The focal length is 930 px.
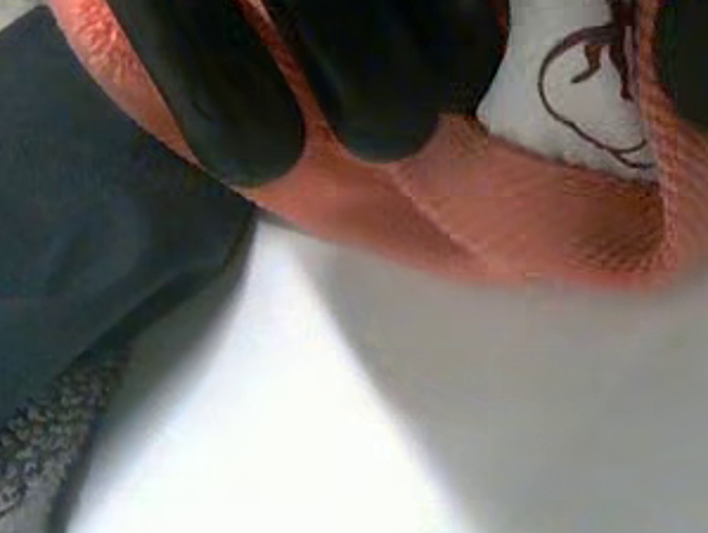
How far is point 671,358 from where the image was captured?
11.0cm

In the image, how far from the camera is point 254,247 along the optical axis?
0.620 feet

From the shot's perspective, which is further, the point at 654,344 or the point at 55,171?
the point at 55,171

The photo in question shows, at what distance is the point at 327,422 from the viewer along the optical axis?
146 millimetres

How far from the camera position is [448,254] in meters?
0.145

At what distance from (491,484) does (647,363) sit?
24mm

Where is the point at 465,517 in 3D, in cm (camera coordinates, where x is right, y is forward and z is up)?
(1.4, 11.8, -3.1)

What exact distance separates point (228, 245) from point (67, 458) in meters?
0.048

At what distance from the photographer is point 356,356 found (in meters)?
0.150

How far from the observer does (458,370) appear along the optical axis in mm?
132

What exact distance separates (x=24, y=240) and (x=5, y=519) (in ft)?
0.161

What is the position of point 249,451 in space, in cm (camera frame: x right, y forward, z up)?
(-1.6, 15.4, -2.9)

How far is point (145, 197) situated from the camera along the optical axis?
0.184 metres

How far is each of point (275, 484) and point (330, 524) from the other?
0.015 metres

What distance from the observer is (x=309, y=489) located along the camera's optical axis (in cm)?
14.0

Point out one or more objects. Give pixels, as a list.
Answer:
- towel [536, 226]
- white label [564, 53]
